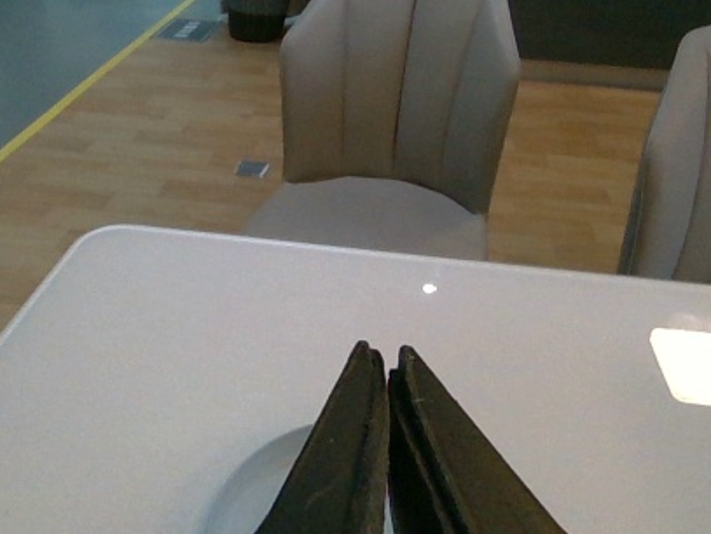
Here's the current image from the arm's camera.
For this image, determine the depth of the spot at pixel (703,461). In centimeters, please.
Roughly 56.1 cm.
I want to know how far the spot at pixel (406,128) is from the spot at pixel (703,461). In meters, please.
Roughly 0.879 m.
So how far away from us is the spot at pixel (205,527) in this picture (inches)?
Roughly 18.6 in.
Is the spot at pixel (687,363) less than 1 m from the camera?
Yes.
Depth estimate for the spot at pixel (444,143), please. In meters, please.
Roughly 1.317 m.
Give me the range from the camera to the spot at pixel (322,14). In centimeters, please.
Roughly 119.9 cm.
